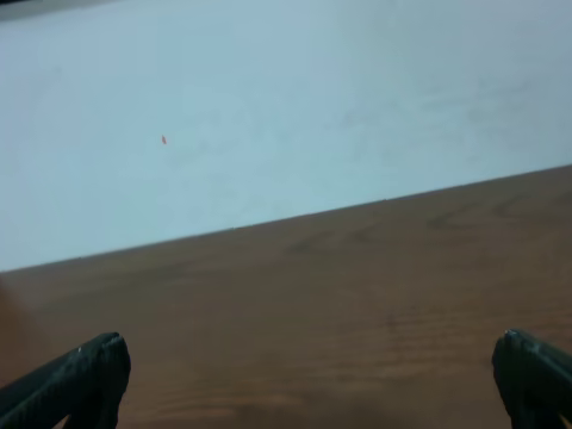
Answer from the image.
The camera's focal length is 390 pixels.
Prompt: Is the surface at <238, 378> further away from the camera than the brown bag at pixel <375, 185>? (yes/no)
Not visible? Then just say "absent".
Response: absent

Prompt: Estimate the distance from the camera to the pale wall at pixel <286, 107>. Give it in inches. Answer in a sentence. Not visible? Then just say "absent".
Response: In camera coordinates, the pale wall at pixel <286, 107> has a depth of 22.3in.

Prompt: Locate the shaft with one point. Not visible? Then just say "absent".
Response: absent

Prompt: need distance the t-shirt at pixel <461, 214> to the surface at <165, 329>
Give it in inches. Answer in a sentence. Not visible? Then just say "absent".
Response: absent

